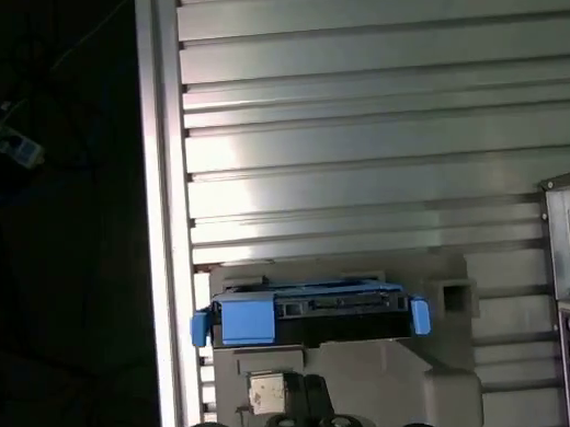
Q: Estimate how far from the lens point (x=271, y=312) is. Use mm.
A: ~212 mm
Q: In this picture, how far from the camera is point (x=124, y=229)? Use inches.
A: ~47.4 in
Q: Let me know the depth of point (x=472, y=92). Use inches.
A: ~15.1 in
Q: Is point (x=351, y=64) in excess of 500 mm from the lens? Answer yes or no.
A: no
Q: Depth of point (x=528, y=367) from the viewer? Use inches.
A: ~14.3 in
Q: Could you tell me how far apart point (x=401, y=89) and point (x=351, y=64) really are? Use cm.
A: ~4.9 cm
